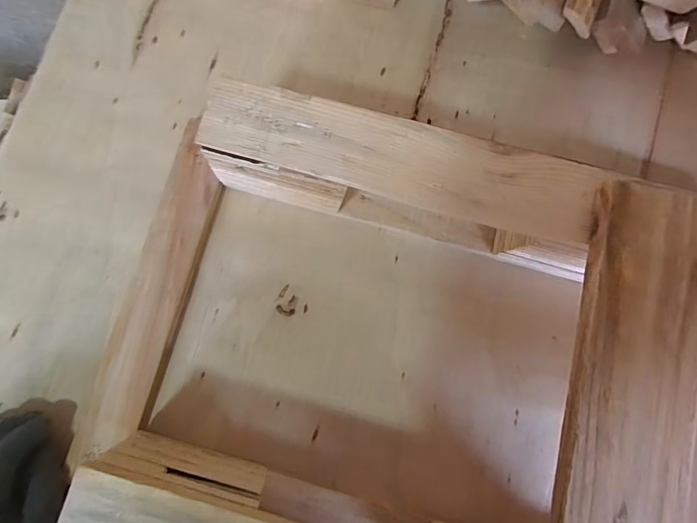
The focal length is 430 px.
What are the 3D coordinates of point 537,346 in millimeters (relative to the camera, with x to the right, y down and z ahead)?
(173, 78, 432)

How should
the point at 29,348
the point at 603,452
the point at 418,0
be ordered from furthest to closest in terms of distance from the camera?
the point at 418,0, the point at 29,348, the point at 603,452

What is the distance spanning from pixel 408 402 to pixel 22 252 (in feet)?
1.27

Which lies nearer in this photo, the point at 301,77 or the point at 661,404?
the point at 661,404

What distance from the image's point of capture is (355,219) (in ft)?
1.36

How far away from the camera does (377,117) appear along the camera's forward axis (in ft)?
1.05

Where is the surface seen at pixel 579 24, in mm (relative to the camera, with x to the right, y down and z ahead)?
(212, -222, 424)

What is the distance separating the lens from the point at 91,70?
0.41 m

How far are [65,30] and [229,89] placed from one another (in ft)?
0.84

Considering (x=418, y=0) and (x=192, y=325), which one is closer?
(x=192, y=325)

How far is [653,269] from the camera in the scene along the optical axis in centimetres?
31.4

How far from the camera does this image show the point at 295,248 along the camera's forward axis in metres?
0.42

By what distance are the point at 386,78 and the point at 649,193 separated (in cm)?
25.3

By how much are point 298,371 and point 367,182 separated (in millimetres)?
192

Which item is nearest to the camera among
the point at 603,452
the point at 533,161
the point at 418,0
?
the point at 603,452

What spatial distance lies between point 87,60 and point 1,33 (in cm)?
105.4

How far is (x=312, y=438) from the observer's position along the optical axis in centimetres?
40.0

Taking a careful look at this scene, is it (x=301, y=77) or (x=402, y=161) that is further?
(x=301, y=77)

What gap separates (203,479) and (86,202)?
276 mm

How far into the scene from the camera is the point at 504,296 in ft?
1.41

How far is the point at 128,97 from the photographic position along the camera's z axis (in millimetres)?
416

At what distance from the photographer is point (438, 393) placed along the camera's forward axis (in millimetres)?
419

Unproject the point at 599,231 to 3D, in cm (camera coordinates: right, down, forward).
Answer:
(16.8, -2.1, 31.6)
